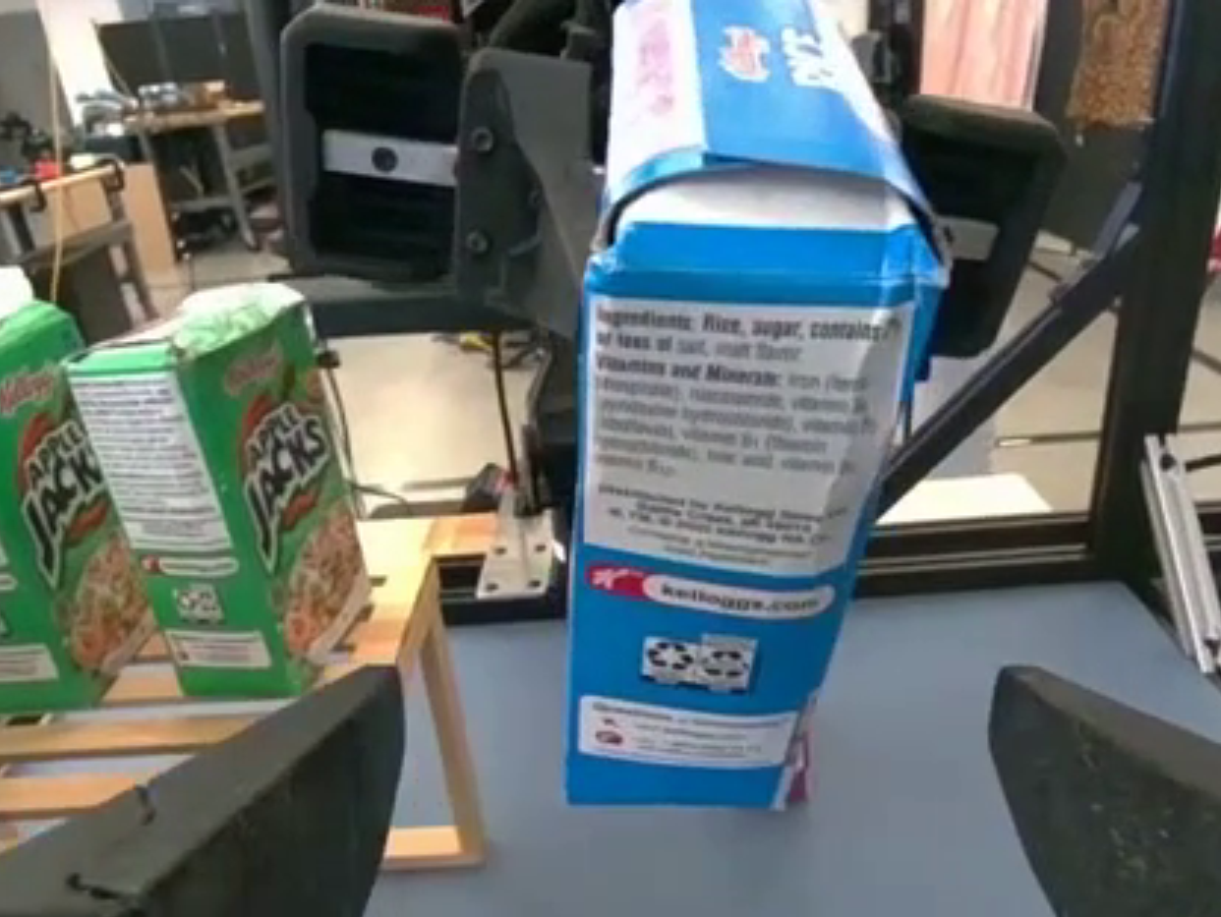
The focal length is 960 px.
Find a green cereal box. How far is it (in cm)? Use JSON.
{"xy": [199, 393], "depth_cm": 26.7}
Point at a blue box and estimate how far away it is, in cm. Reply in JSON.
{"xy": [768, 275], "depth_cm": 9.9}
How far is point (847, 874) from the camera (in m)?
0.446
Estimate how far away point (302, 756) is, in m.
0.080
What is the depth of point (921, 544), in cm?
68.3
